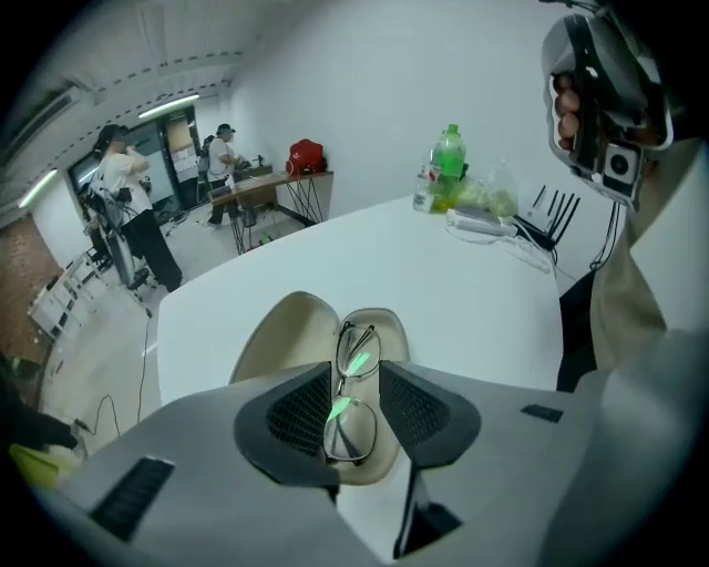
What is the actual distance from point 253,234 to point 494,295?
8.097ft

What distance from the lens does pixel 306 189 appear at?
170.0cm

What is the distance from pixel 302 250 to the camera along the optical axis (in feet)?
1.11

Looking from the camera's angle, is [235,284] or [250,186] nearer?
[235,284]

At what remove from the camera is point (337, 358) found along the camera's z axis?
169 mm

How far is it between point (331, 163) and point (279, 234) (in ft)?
3.63

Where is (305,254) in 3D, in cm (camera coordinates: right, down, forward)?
(-9.7, -5.6, 32.9)

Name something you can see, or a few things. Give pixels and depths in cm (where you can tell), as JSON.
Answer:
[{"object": "glasses", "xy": [351, 430]}, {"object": "case", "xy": [277, 343], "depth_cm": 16.0}]

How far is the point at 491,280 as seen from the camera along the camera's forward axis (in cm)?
27.5

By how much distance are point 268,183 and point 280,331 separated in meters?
1.31

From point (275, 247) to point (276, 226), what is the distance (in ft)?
6.99

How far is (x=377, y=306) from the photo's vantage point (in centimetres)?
23.5

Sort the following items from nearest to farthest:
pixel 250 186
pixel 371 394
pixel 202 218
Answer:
pixel 371 394 < pixel 250 186 < pixel 202 218

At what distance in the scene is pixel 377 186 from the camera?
112.0 cm

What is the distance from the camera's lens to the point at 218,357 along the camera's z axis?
0.556ft

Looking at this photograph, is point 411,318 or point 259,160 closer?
point 411,318

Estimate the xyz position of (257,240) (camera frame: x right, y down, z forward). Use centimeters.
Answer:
(-118.7, -51.0, 189.1)

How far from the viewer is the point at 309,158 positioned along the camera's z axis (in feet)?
3.99
